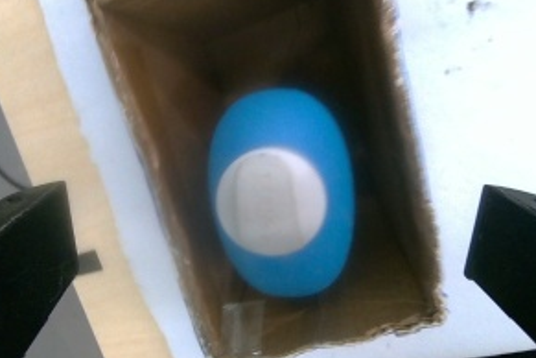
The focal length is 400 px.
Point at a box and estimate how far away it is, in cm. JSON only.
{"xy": [317, 10], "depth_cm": 27.6}
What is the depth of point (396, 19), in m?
0.27
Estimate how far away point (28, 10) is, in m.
0.34
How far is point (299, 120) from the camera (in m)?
0.14
